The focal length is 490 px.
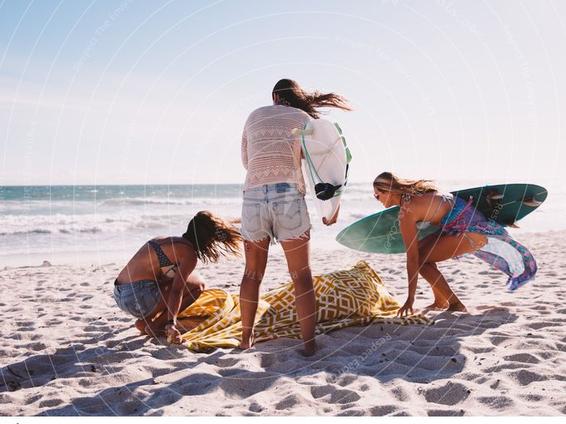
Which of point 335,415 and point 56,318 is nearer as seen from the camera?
point 335,415

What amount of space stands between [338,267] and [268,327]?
4328mm

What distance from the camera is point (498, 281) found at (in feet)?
20.4

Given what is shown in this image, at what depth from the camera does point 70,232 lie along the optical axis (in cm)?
1406

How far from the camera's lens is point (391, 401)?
2.83 meters

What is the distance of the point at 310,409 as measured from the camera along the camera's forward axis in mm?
2779

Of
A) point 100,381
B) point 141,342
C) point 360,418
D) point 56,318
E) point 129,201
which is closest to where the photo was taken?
point 360,418

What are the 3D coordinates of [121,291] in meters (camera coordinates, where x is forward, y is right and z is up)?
(4.16, -1.37, -0.67)

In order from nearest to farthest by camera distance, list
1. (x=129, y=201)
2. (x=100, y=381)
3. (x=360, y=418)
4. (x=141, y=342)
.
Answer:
(x=360, y=418) → (x=100, y=381) → (x=141, y=342) → (x=129, y=201)

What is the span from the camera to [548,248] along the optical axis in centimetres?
904

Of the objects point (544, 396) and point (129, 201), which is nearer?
point (544, 396)

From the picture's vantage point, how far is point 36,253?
10297 mm

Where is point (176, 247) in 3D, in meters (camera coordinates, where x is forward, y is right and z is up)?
(4.13, -0.89, -0.30)

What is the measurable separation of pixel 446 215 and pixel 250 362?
97.5 inches

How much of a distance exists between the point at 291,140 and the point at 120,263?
6.29m

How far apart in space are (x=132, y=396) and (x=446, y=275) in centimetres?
495

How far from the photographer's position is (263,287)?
20.6ft

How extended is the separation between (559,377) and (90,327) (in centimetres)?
391

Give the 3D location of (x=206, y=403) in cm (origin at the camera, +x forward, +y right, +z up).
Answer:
(289, -45, -113)

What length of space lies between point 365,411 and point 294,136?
192 cm

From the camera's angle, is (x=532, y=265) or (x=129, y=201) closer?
(x=532, y=265)

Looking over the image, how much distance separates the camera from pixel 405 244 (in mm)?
4396

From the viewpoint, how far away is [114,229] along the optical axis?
1495 centimetres
